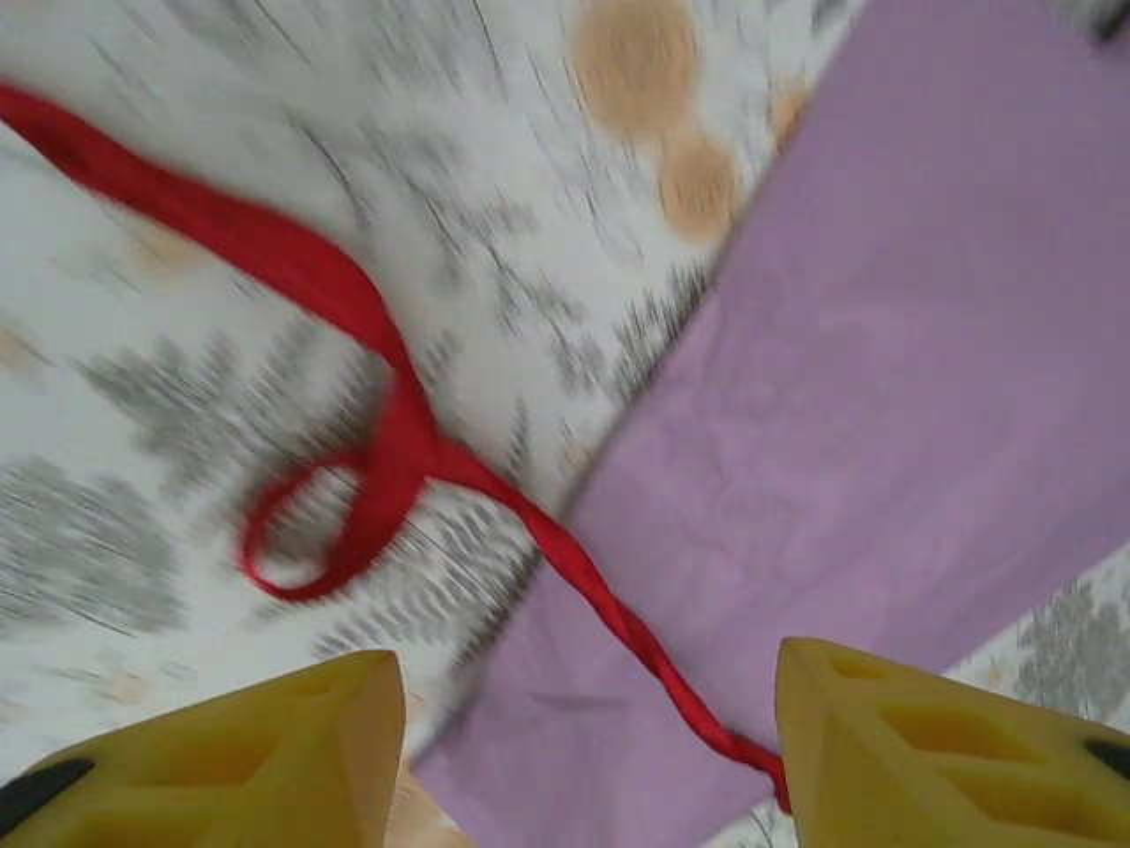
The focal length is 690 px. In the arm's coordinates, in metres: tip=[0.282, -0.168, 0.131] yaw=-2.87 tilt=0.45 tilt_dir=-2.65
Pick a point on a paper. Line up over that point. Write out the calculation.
Paper: at (920, 336)
Going straight down, the gripper lands at: (409, 432)
Gap right in the image ≈ 0.184 m
Gap up in the image ≈ 0.006 m
Image right, in the arm's axes = (cos(yaw), sin(yaw)) = (cos(-2.87), sin(-2.87)) = (-0.963, -0.268)
Image up, in the arm's axes = (-sin(yaw), cos(yaw)) = (0.268, -0.963)
Move = gap right × image right + gap up × image up = 0.184 × (-0.963, -0.268) + 0.006 × (0.268, -0.963) = (-0.176, -0.055) m
New position = tip + move = (0.282, -0.168) + (-0.176, -0.055) = (0.106, -0.223) m
Length of the move = √((-0.176)² + (-0.055)²) = 0.184 m
Lined up to begin with (within 0.02 m)? 0.184 ≥ 0.02, so no
